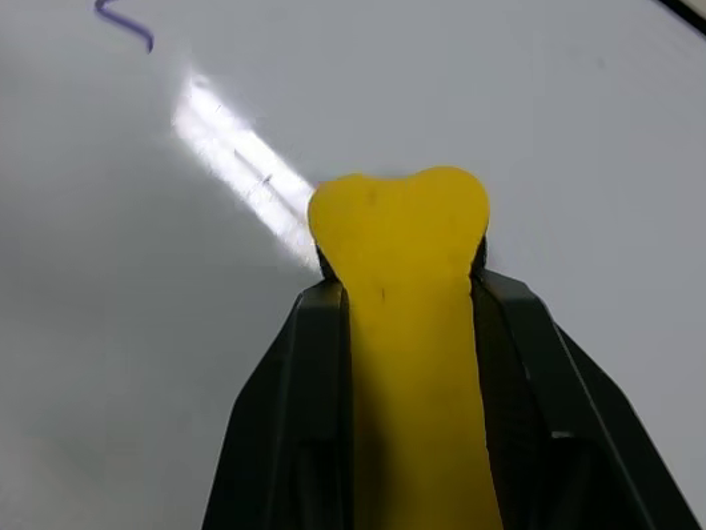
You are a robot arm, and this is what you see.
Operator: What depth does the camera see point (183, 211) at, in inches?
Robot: 4.7 inches
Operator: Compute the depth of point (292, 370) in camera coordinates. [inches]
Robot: 2.7 inches
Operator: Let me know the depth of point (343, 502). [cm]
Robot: 6.6 centimeters
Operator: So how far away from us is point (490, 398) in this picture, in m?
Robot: 0.084 meters
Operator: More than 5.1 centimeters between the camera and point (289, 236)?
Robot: Yes
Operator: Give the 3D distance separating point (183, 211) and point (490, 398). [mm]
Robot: 78 millimeters
